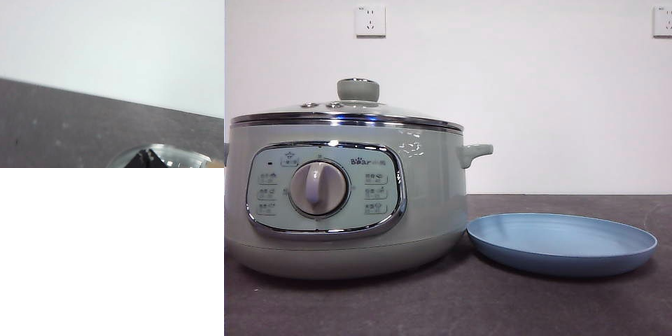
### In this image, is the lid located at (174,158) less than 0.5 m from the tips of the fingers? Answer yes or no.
yes

